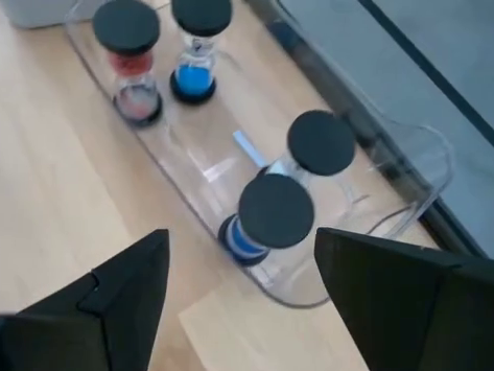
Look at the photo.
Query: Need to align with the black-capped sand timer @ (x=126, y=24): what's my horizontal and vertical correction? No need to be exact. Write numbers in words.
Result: left by seven centimetres / up by eight centimetres
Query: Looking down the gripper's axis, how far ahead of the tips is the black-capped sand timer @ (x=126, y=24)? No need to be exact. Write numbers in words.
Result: sixteen centimetres
